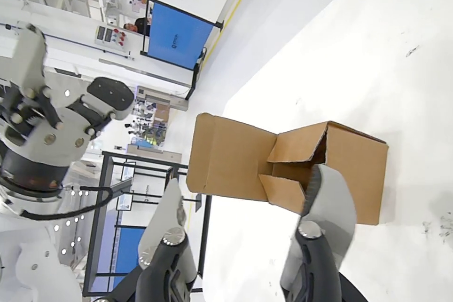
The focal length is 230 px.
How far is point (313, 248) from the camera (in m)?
0.08
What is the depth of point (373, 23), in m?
0.25
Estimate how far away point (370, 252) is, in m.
0.22
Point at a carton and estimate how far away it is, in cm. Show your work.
Position in the image: (238, 160)
Edge pixels: (192, 146), (384, 178)
Span in the image = √((384 − 192)² + (178 − 146)²) = 195 px
Real span ≈ 19.3 cm
Depth = focal length × real span / span in the image = 230 × 19.3 / 195 = 22.8 cm
